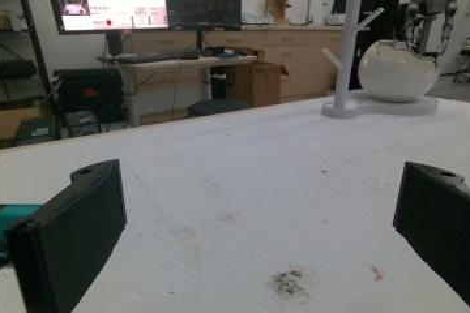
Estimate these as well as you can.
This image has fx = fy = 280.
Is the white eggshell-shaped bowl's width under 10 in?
Yes
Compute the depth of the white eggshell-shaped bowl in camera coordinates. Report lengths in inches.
19 in
